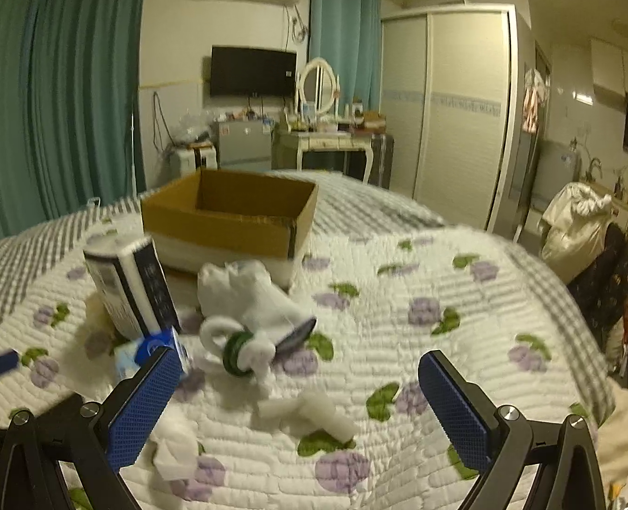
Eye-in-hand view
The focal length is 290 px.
The Euclidean distance from the open cardboard box seen at (227, 220) to the upright printed carton seen at (132, 285) measures 13.3cm.
Between the upright printed carton seen at (132, 285) and point (411, 141), the one more in the foreground is the upright printed carton seen at (132, 285).
For point (185, 467) versus the open cardboard box seen at (227, 220), the deeper object is the open cardboard box seen at (227, 220).
Comparing how far the quilted bed seen at (394, 336) and point (188, 56) are from the camera, the nearer is the quilted bed seen at (394, 336).
Point (185, 467) and the quilted bed seen at (394, 336) sit about 24.1cm from each other.
Point (200, 252) lies at roughly 33.9cm from the camera.
